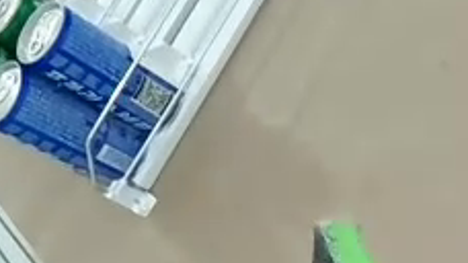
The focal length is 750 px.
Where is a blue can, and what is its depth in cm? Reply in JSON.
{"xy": [66, 50], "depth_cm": 53.1}
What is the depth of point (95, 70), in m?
0.548
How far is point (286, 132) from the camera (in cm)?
52.6
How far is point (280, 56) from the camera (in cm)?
56.5
